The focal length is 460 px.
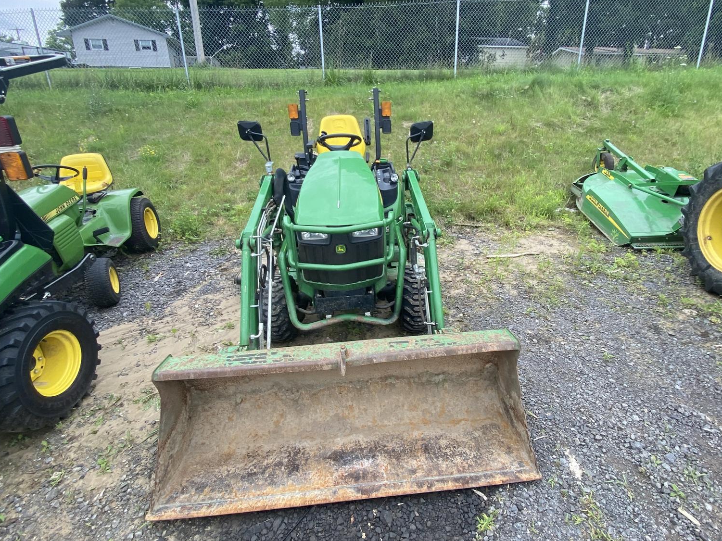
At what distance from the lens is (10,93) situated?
30.5ft

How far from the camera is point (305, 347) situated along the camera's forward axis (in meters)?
2.19

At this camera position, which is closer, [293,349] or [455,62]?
[293,349]

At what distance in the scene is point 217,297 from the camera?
4032mm

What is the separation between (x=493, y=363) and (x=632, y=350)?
1394 millimetres

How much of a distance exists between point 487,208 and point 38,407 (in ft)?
15.3

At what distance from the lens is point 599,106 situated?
8.20 metres

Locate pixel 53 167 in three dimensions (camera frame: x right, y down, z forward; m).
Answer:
(-2.60, -0.88, 3.99)

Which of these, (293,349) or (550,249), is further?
(550,249)

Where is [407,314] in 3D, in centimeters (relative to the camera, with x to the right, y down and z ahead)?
(30, 28, 295)

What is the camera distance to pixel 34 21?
966cm

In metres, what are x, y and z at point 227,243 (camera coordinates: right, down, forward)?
(-1.47, -0.31, 5.19)

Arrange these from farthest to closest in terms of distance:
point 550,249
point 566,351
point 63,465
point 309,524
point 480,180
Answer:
point 480,180, point 550,249, point 566,351, point 63,465, point 309,524

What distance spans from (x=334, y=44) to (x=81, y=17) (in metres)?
5.68

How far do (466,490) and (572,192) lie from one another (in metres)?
4.71

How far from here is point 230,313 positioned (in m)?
3.75

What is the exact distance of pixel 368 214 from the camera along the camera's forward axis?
2512mm

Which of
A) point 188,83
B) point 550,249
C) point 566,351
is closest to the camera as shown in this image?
point 566,351

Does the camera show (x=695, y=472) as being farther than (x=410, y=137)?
No

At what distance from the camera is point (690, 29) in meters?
9.88

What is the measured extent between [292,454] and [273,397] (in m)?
0.27

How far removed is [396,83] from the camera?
32.5 feet

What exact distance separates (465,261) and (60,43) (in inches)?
474
